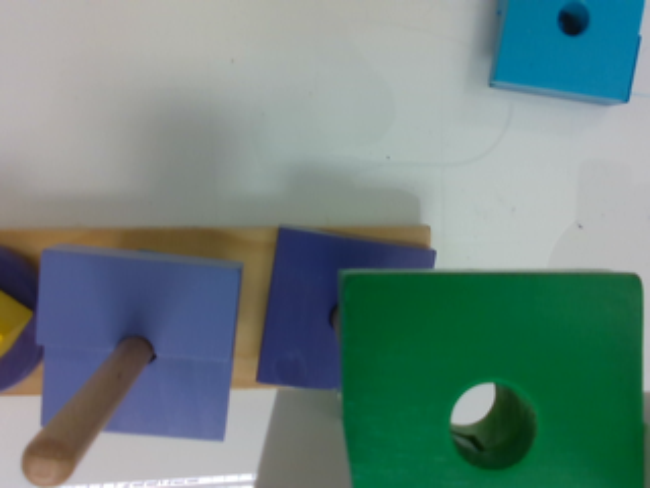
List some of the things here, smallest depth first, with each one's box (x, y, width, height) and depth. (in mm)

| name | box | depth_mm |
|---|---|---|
| blue wooden block | [37, 246, 205, 193] | 244 |
| yellow wooden block | [0, 291, 32, 65] | 280 |
| purple round block | [0, 246, 43, 144] | 292 |
| blue wooden block | [258, 228, 177, 160] | 308 |
| blue wooden block | [492, 0, 152, 104] | 311 |
| wooden peg board | [0, 226, 431, 168] | 316 |

